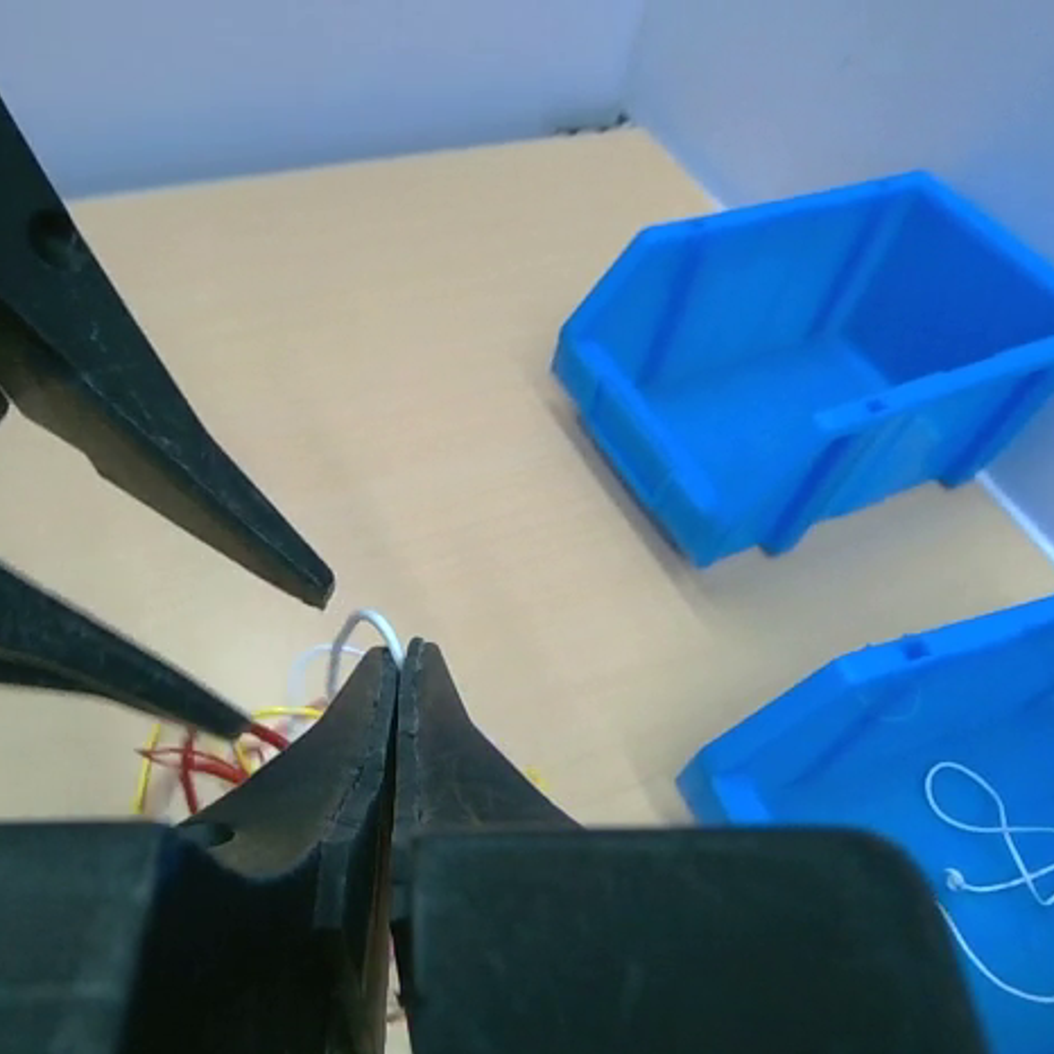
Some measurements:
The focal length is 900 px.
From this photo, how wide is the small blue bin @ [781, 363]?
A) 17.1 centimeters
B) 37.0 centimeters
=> A) 17.1 centimeters
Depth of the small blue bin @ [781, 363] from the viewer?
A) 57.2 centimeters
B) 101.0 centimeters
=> A) 57.2 centimeters
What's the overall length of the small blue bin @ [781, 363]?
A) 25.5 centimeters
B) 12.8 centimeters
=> A) 25.5 centimeters
